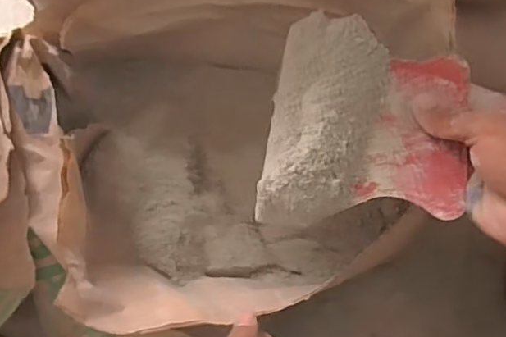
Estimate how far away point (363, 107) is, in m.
0.35
